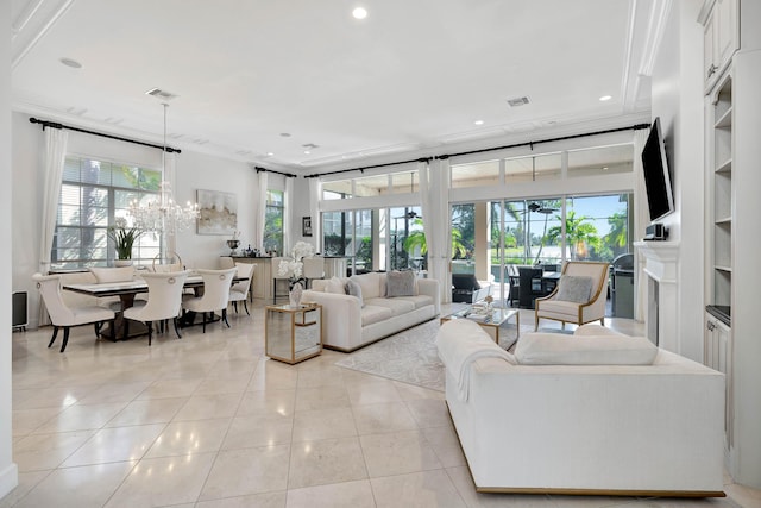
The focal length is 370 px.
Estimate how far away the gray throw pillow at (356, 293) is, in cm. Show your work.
Opposite edges: (355, 278), (361, 307)
Physical size ~ 38.0 cm
Apparent size = sqrt((361 - 355)**2 + (307 - 278)**2) = 30 px
Depth = focal length * physical size / apparent size = 370 * 38.0 / 30 = 468.7 cm
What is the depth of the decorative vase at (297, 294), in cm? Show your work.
Opposite edges: (298, 282), (293, 307)
Physical size ~ 27.7 cm
Apparent size = sqrt((298 - 293)**2 + (307 - 282)**2) = 25 px
Depth = focal length * physical size / apparent size = 370 * 27.7 / 25 = 410.0 cm
